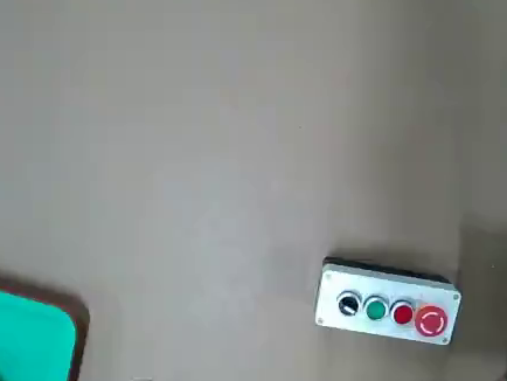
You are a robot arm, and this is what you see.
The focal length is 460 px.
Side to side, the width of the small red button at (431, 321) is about 37 mm.
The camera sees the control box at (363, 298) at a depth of 552 mm.
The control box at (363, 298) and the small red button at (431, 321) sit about 85 mm from each other.
